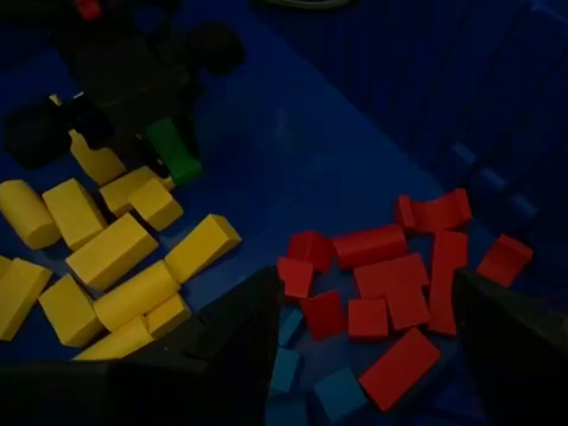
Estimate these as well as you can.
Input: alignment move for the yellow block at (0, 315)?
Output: Left: 271 millimeters and down: 126 millimeters
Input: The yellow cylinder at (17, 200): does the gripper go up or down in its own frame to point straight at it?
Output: Down
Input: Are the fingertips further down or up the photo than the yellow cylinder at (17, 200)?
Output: Down
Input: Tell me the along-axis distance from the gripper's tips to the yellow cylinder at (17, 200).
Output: 215 millimeters
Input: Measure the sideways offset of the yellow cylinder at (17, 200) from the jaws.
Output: Left: 279 millimeters
